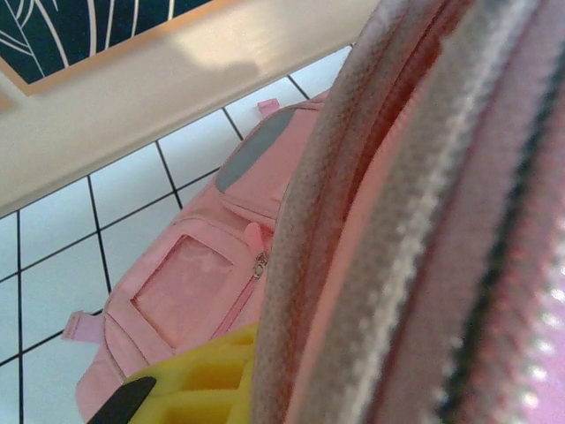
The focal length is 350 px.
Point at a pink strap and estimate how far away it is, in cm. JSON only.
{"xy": [83, 327], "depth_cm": 34.3}
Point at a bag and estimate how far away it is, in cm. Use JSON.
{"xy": [412, 304], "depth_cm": 4.5}
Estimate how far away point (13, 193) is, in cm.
46.5
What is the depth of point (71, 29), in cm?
36.8
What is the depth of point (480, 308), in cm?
4.1
